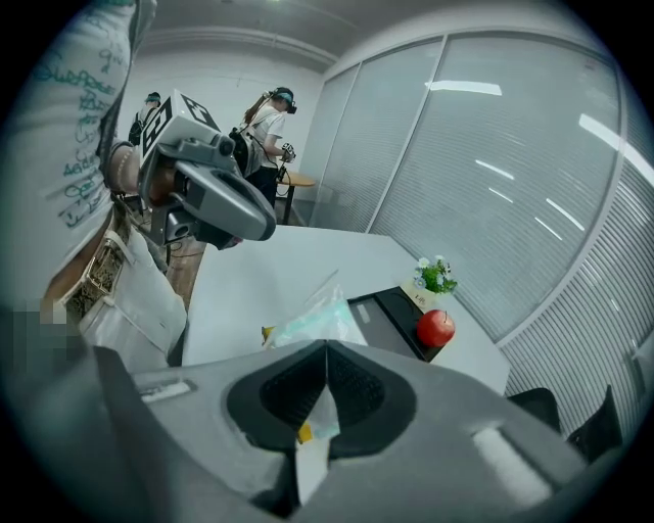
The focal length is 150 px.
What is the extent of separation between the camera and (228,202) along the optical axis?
0.093 m

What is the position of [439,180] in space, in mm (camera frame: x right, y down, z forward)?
(630, -468, 695)

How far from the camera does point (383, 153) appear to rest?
39.79 inches

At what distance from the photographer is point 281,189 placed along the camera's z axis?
2.723 meters

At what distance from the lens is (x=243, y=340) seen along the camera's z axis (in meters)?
0.262

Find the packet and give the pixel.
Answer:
(312, 321)

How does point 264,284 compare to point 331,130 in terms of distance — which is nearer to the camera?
point 264,284

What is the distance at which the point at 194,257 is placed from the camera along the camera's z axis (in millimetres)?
1241

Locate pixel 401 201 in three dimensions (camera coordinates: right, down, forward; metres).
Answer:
(0.493, -0.416, 0.943)

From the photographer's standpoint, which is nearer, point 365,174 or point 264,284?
point 264,284

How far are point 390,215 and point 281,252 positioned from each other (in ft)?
2.792

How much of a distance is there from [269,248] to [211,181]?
43.8 centimetres

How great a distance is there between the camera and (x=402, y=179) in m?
0.913

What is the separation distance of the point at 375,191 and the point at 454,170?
59.8 cm

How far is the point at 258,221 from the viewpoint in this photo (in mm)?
104

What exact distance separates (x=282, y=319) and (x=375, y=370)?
30.4cm

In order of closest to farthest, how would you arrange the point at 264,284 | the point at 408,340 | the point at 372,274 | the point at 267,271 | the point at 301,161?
1. the point at 408,340
2. the point at 264,284
3. the point at 267,271
4. the point at 372,274
5. the point at 301,161

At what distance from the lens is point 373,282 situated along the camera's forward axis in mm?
540
